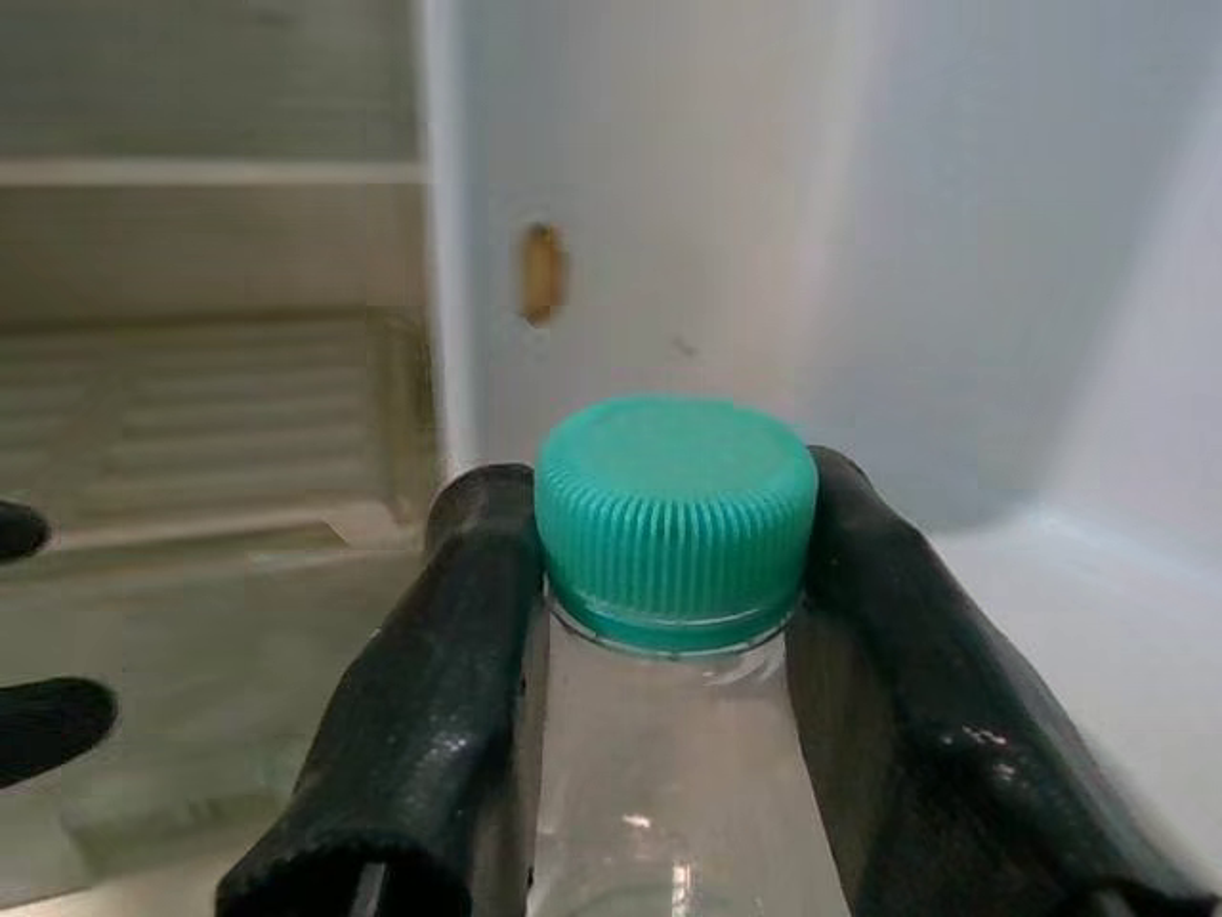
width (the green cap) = 27 millimetres.
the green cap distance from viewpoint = 70 millimetres.
